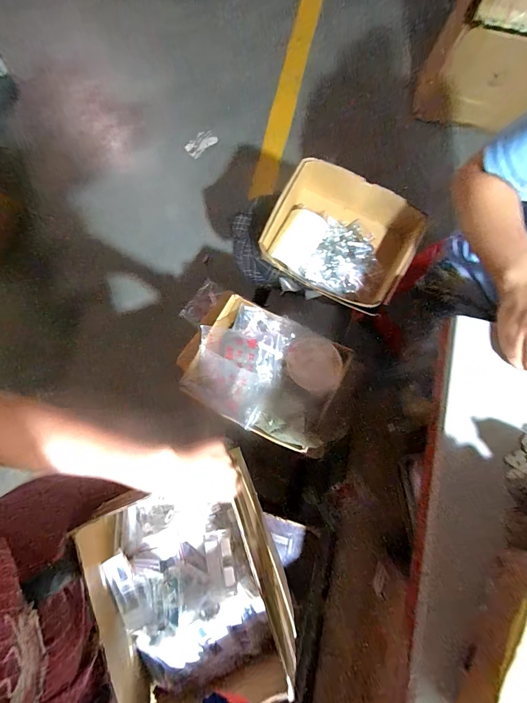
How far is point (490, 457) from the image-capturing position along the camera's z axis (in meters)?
0.421

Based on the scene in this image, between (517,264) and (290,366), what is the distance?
41.8 centimetres

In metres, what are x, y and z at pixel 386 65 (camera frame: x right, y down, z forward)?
(0.552, -1.284, 1.421)

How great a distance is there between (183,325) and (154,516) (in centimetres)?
88.0

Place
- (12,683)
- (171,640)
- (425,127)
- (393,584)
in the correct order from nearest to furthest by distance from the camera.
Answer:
(12,683)
(171,640)
(393,584)
(425,127)

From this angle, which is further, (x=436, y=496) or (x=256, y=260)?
(x=256, y=260)

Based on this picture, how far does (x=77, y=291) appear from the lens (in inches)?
55.03

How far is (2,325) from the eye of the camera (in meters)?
1.325

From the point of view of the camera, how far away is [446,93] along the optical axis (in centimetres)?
136.5

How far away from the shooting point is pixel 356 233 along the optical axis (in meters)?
0.720

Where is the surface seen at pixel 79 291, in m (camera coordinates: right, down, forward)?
(-0.792, -0.263, 1.402)

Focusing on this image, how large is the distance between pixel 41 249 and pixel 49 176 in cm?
44.1

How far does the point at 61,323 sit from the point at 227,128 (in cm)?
112.2

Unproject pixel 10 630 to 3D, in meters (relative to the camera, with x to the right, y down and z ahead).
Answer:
(-0.190, 0.210, 0.248)

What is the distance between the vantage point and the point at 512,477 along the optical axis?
41.5 centimetres

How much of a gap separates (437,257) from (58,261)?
141.7cm

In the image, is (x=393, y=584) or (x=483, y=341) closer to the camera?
(x=483, y=341)

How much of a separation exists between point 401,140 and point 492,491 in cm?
175.6

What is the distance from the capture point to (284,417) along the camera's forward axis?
65.0cm

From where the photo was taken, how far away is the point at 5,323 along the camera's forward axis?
4.356ft

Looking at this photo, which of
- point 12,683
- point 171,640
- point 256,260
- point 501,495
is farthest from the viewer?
point 256,260

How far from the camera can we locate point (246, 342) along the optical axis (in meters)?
0.698

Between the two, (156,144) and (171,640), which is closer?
(171,640)
